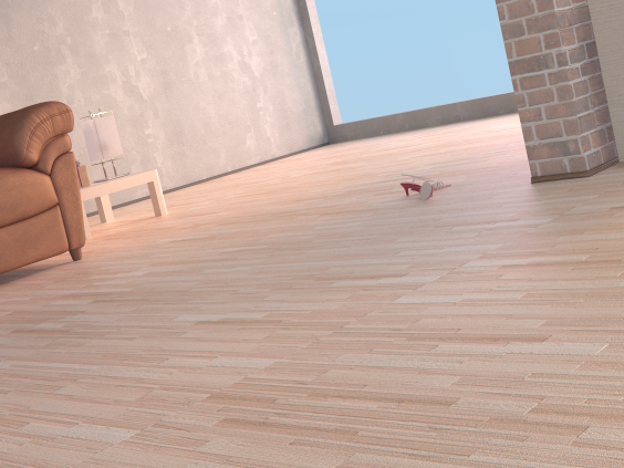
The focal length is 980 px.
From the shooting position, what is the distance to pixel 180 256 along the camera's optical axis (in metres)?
3.44

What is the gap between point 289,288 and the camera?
2.45 m

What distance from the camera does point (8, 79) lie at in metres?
5.70

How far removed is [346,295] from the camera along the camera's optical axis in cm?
222

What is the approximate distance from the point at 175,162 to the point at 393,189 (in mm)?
2934

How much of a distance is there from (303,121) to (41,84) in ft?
7.41

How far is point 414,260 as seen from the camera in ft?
7.99

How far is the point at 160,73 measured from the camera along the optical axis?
6.52m

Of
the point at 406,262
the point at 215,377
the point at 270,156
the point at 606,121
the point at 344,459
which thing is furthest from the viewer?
the point at 270,156

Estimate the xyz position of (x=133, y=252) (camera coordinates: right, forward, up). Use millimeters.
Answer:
(-697, 3827, -73)

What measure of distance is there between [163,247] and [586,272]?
216cm

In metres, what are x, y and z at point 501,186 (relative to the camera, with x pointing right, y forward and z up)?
(0.64, 3.34, 0.16)

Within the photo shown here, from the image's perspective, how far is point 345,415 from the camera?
1.44 meters

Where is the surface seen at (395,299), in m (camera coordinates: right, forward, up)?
(0.18, 2.08, -0.14)

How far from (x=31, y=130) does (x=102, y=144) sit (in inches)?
46.8

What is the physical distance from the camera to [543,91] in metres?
3.14

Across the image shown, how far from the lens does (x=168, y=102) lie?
6.55 meters

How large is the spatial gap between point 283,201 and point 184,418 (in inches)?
111

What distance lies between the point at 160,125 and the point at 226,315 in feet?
14.3

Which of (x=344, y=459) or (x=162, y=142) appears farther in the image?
(x=162, y=142)

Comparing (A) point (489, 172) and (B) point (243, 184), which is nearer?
(A) point (489, 172)

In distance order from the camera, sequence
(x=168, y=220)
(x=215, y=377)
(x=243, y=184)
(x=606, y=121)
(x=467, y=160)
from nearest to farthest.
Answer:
(x=215, y=377)
(x=606, y=121)
(x=467, y=160)
(x=168, y=220)
(x=243, y=184)

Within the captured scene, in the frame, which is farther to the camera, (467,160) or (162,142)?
(162,142)
